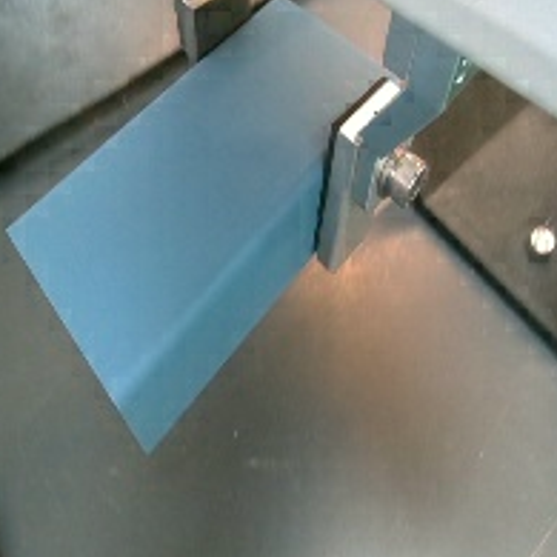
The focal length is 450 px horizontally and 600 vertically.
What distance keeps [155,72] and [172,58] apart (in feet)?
0.040

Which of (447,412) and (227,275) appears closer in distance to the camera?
(227,275)

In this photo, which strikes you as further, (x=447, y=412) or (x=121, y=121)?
(x=121, y=121)

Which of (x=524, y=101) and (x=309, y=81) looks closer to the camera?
(x=309, y=81)

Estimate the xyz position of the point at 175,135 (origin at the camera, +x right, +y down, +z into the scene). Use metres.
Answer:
(-0.030, -0.031, 0.129)

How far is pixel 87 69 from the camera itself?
238 mm

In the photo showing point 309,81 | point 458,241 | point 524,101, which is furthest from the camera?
point 524,101

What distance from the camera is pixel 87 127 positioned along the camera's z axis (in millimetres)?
245

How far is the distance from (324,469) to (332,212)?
7.6 cm

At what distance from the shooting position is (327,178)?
12.8 cm

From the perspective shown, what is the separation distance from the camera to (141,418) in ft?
0.356

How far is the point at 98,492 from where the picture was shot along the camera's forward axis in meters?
0.160

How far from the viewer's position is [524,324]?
19.5cm

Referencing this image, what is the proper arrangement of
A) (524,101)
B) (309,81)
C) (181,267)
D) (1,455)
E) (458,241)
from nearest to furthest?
(181,267) → (309,81) → (1,455) → (458,241) → (524,101)

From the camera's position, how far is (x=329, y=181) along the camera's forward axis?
0.412ft

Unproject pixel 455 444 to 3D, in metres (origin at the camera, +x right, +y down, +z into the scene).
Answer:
(0.066, 0.046, 0.172)

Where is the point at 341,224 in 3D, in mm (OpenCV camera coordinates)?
(18, -12, 131)

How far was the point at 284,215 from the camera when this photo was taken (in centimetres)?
12.1

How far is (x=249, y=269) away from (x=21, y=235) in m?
0.061

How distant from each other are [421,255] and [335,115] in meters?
0.094

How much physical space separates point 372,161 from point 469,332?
0.104m

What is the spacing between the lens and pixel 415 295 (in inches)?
7.87

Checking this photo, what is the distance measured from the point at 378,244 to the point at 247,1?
0.103 m
